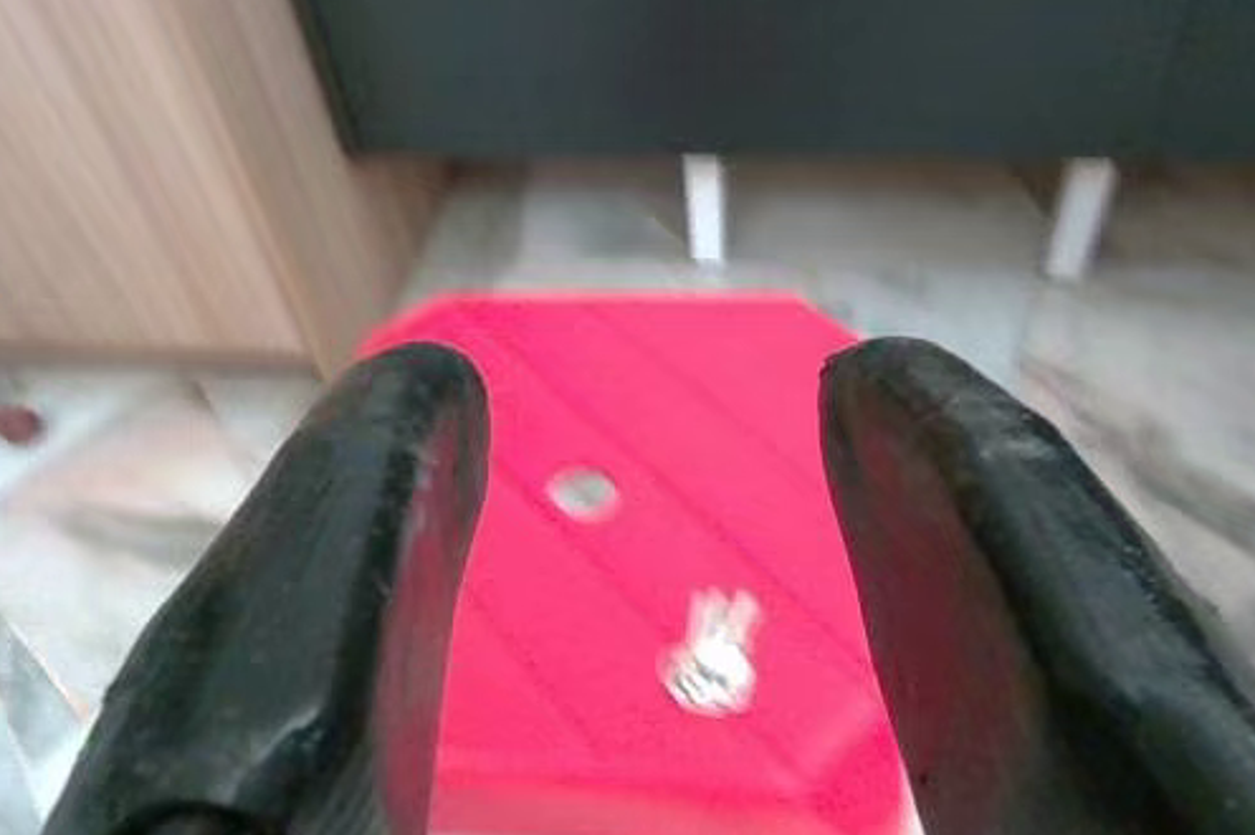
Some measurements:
Prompt: How long is it, the keys at (707, 651)?
Response: close to 50 mm

Prompt: Where along the depth axis is the keys at (707, 651), counting from the camera?
Response: It's about 388 mm away.

Prompt: What does the keys at (707, 651) measure across?
Response: Approximately 29 mm.

